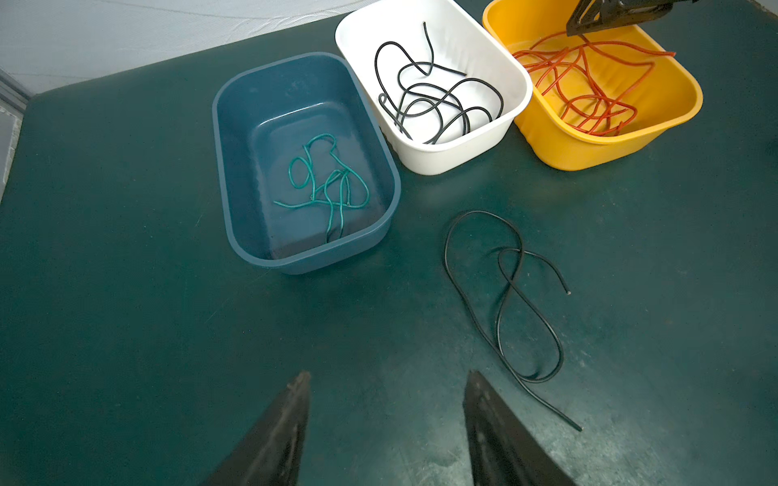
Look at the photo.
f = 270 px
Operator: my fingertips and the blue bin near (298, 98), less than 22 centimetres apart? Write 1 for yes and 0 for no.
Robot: 0
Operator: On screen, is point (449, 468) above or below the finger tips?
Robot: below
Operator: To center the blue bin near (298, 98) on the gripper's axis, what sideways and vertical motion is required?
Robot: 109 millimetres to the left and 76 millimetres up
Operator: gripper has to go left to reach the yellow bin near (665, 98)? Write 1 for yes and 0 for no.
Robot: 0
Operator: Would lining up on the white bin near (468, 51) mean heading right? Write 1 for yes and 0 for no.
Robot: 1
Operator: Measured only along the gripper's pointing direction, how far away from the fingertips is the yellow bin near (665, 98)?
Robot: 272 millimetres
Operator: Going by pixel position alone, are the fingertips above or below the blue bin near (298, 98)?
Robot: below
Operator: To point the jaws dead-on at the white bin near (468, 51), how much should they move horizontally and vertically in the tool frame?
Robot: 119 millimetres to the right and 129 millimetres up
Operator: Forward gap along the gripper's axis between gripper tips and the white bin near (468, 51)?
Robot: 359 millimetres
